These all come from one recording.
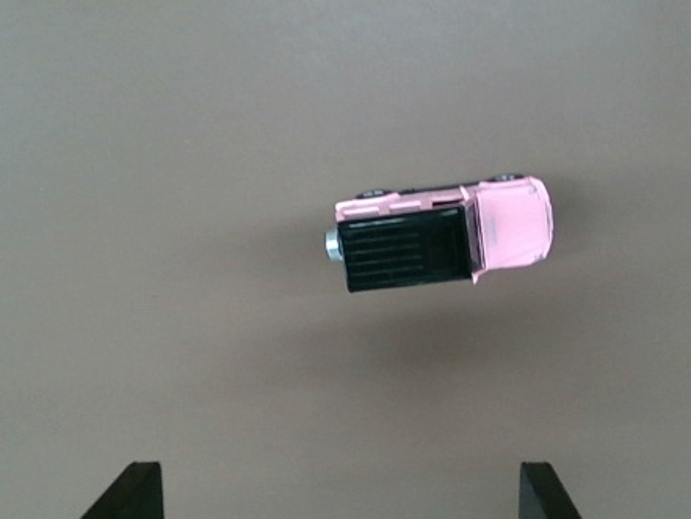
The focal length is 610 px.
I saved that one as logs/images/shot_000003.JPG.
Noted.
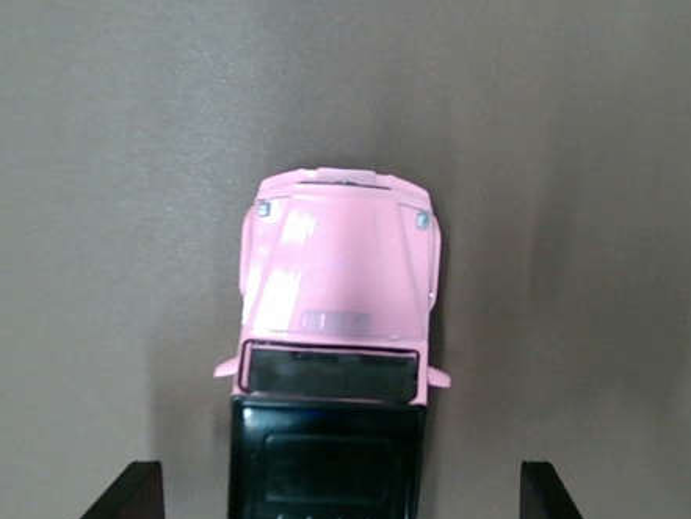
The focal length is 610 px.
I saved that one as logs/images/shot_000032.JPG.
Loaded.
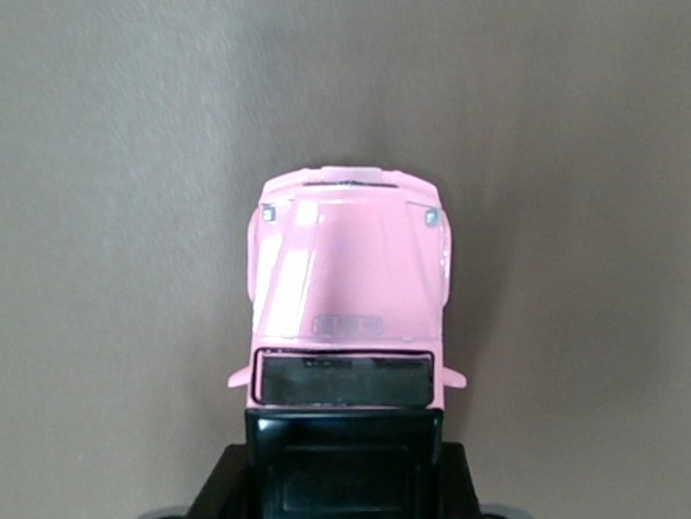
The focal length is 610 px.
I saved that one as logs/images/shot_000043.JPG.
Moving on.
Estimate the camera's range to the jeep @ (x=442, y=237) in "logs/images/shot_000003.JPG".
Somewhere near 33.3 cm.
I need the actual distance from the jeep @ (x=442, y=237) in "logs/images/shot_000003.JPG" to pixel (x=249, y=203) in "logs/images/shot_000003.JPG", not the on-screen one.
Roughly 12.9 cm in a straight line.
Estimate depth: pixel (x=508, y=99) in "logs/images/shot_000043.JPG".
I'd estimate 16.6 cm.
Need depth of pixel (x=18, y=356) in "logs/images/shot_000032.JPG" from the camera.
Close to 18.1 cm.
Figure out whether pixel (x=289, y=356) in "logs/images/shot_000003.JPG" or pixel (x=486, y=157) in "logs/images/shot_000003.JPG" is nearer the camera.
Should be pixel (x=486, y=157) in "logs/images/shot_000003.JPG".
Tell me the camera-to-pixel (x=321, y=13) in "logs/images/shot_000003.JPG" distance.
About 34.8 cm from the camera.
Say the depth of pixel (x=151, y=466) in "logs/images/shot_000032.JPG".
Around 15.1 cm.
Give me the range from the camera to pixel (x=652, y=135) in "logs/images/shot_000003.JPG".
Roughly 34.0 cm.
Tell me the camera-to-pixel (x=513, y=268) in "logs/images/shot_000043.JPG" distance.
17.5 cm or so.
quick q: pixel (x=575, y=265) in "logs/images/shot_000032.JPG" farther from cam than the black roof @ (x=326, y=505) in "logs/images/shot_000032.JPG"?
Yes.
